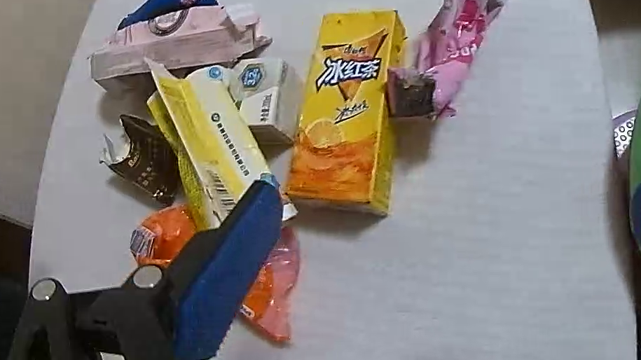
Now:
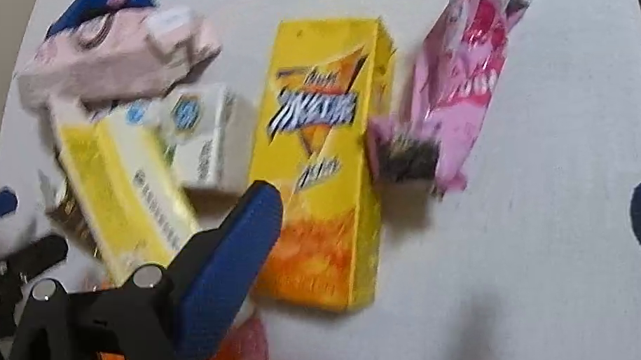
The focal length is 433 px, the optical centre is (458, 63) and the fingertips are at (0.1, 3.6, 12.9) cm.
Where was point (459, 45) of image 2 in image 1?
[451, 27]
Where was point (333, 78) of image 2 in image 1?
[363, 50]
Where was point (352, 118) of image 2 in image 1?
[377, 74]
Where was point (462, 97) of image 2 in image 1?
[452, 58]
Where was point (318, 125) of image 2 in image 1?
[352, 80]
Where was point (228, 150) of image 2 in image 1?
[283, 102]
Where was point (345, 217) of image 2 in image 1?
[370, 138]
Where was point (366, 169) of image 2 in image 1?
[385, 107]
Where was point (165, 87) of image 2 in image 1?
[234, 59]
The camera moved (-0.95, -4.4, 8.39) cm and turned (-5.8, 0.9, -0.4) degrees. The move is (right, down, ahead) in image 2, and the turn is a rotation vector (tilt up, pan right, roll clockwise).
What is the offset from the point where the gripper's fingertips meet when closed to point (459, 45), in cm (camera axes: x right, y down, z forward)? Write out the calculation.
In image 1: (451, 27)
Lens distortion: small
Corrected for the turn = (451, 27) rotated by (5.8, -0.9, 0.4) degrees = (444, -18)
Parallax in y = -18 - 45 = -63 px
Pixels from centre = -18 - 63 = -81 px
Depth = (focal length * move down - pixels from centre * move ahead) / parallax = (433 * (-4.4) - (-81) * 8.39) / (-63) = (-1905.2 - (-679.59)) / (-63) = -1225.61 / (-63) = 19.5 cm
Right of the camera = (x - centre x) * depth / focal length = (459 - 458) * 19.5 / 433 = 0.0 cm
Down from the camera = (y - centre y) * depth / focal length = (45 - 63) * 19.5 / 433 = -0.8 cm
From the fingertips = (right, down, depth) - fingertips = (0.0, -0.8, 19.5) - (0.1, 3.6, 12.9) = (-0.1, -4.4, 6.6) cm
Is that point where the fingertips would close? no
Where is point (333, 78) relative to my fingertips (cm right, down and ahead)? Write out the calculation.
In image 1: (363, 50)
Lens distortion: small
Corrected for the turn = (363, 50) rotated by (5.8, -0.9, 0.4) degrees = (355, 5)
Parallax in y = 5 - 78 = -73 px
Pixels from centre = 5 - 63 = -58 px
Depth = (focal length * move down - pixels from centre * move ahead) / parallax = (433 * (-4.4) - (-58) * 8.39) / (-73) = (-1905.2 - (-486.62)) / (-73) = -1418.58 / (-73) = 19.4 cm
Right of the camera ~ -5.8 cm
Down from the camera ~ 0.7 cm
From the fingertips = (right, down, depth) - fingertips = (-5.8, 0.7, 19.4) - (0.1, 3.6, 12.9) = (-5.9, -2.9, 6.5) cm
Is that point where the fingertips would close? no
